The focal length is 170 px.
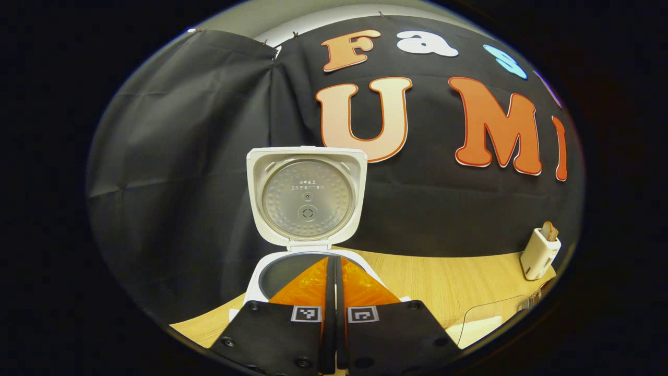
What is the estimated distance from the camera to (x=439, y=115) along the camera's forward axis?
0.329 m

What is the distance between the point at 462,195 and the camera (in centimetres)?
36.8

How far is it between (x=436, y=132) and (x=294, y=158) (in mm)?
358

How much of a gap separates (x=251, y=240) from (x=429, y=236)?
675 mm

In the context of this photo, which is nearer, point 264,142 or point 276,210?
point 276,210

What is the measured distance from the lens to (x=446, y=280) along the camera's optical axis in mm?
363

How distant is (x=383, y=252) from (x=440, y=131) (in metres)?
0.484

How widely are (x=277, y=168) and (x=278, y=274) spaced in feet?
0.784

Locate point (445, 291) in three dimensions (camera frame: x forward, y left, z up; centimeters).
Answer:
(31.4, -32.1, -32.6)

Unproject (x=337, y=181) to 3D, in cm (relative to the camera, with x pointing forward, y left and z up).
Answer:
(33.9, -0.7, 2.2)

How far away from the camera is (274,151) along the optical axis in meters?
0.289

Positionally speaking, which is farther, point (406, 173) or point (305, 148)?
point (406, 173)

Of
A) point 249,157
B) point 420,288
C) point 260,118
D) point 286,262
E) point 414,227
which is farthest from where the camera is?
point 260,118

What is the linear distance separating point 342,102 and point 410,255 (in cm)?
63.8

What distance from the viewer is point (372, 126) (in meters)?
0.434

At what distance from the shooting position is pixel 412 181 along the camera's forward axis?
1.405ft

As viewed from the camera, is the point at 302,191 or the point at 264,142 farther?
the point at 264,142

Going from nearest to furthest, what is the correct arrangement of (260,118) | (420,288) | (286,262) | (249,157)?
(249,157) → (286,262) → (420,288) → (260,118)

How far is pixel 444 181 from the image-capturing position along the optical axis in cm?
38.3

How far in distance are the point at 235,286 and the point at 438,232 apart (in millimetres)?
834

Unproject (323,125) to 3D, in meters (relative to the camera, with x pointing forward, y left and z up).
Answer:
(0.536, 0.037, 0.261)

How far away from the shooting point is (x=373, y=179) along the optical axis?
481 millimetres

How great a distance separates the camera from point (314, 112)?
57.4 cm
